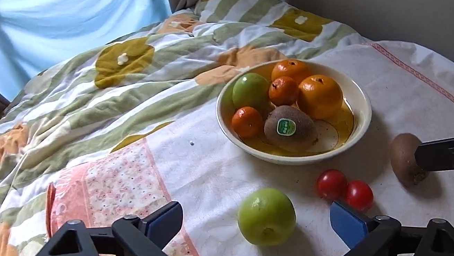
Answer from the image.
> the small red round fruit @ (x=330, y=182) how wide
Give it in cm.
Approximately 3.2 cm.
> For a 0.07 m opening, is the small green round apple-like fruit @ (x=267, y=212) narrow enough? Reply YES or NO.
YES.
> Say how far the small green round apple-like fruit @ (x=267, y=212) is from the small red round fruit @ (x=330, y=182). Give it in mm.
Around 78 mm.
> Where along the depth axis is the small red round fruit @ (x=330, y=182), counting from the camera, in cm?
25.4 cm or so.
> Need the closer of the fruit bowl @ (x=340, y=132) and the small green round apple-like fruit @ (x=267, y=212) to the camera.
The small green round apple-like fruit is closer.
